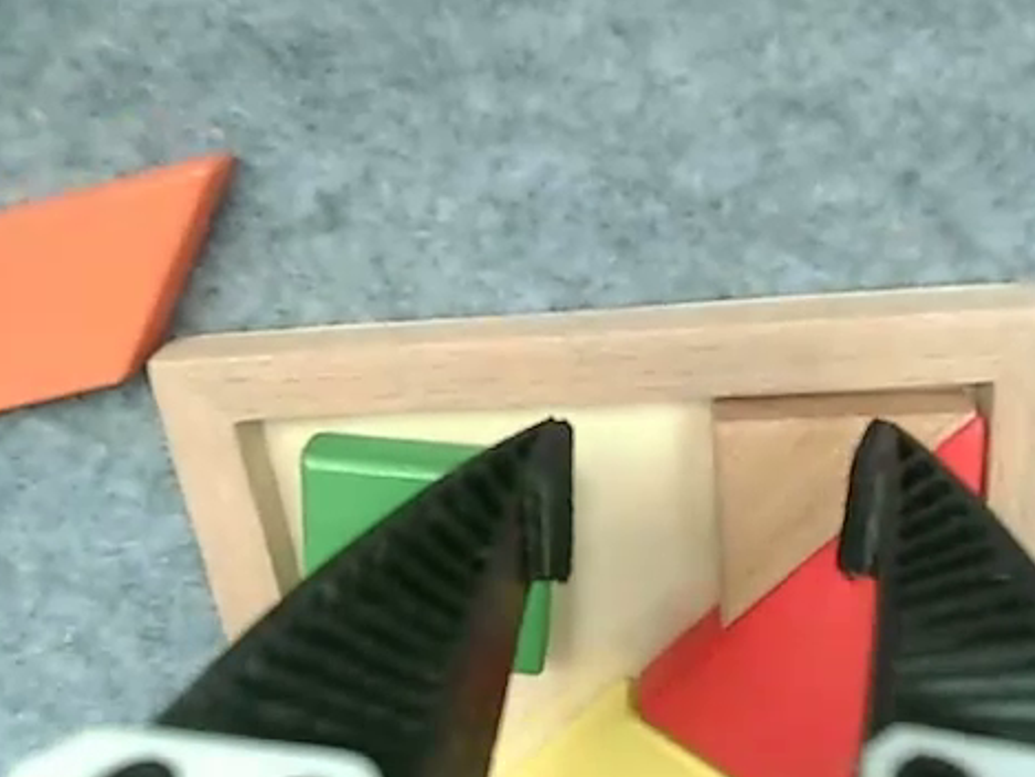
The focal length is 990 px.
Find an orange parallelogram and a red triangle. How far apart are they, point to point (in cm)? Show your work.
Orange parallelogram: pixel (40, 301), depth ≈ 13.1 cm
Red triangle: pixel (760, 694), depth ≈ 14.7 cm
Offset in the image plane ≈ 11.3 cm
Depth offset = 14.7 − 13.1 = 1.6 cm
Total distance = √(offset in the image plane² + depth offset²) = √(11.3² + 1.6²) = 11.4 cm
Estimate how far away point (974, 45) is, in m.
0.12
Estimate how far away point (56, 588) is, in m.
0.16
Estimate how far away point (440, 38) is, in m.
0.12
